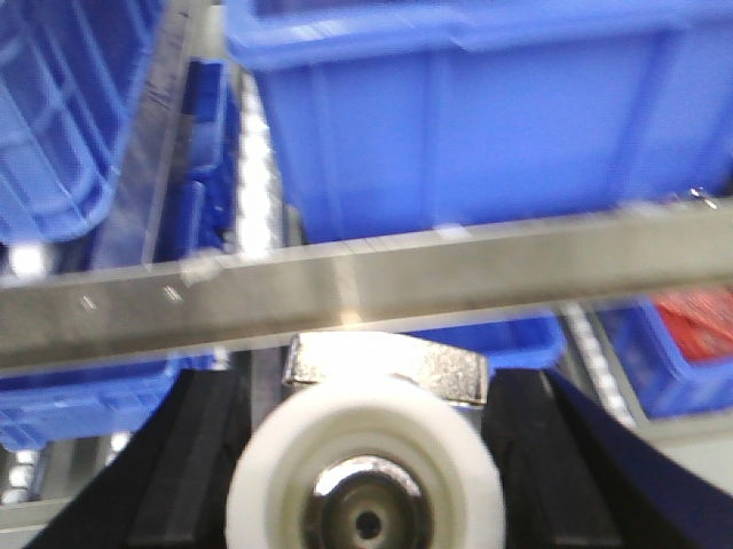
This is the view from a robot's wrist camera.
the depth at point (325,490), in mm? About 94 mm
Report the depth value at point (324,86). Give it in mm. About 322 mm
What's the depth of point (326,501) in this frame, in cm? About 9.4 cm
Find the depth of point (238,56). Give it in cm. About 28.7 cm
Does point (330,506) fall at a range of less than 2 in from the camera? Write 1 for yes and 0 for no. 0
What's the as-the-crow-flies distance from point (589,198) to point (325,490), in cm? About 34.2 cm
